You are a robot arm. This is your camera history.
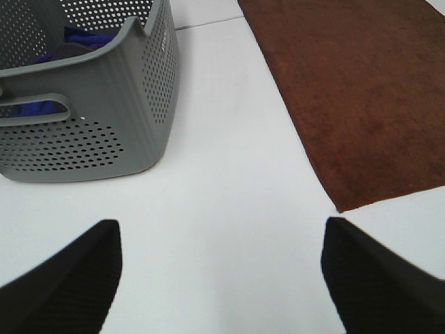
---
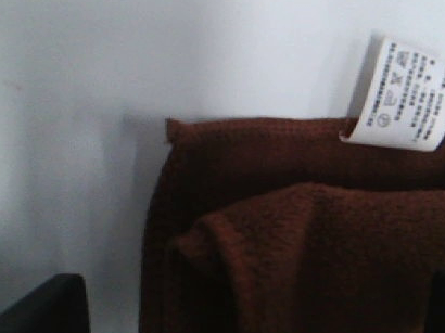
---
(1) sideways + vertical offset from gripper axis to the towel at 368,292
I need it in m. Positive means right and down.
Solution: [0.026, -0.001]
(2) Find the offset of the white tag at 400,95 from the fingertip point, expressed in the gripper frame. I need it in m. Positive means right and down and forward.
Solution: [0.044, -0.036, 0.057]
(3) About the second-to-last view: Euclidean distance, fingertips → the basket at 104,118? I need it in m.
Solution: 0.294
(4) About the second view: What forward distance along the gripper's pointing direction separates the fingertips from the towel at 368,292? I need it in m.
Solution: 0.006
